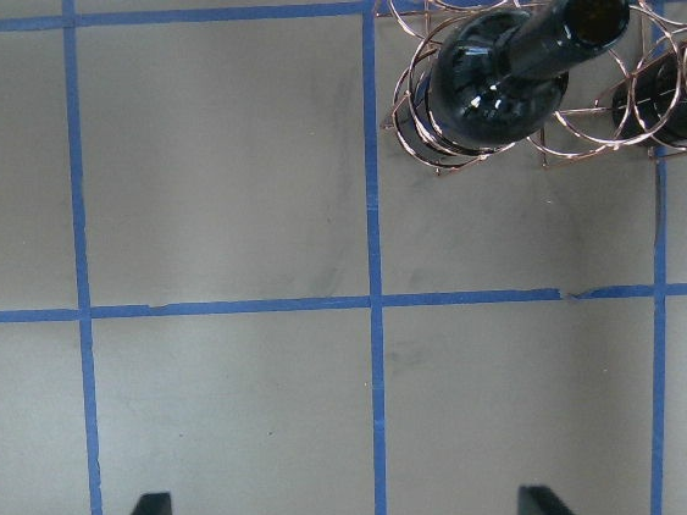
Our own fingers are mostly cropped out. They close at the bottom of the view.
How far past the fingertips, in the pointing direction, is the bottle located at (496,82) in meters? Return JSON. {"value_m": 0.135}
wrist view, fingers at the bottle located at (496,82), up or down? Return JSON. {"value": "up"}
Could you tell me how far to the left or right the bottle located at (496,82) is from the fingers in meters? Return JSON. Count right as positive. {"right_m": 0.086}
